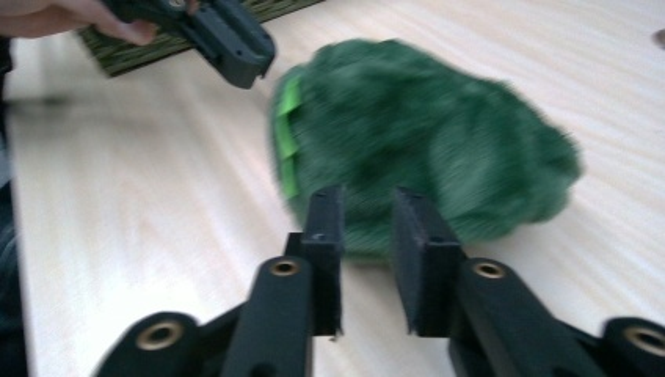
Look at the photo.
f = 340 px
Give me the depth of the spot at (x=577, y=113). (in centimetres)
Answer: 24.8
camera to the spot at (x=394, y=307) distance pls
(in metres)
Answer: 0.175
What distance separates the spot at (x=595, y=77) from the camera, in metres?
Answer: 0.271
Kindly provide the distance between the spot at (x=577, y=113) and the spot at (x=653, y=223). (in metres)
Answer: 0.093
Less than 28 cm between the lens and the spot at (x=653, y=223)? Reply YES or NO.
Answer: YES.
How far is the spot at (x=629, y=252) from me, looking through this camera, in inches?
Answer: 7.2
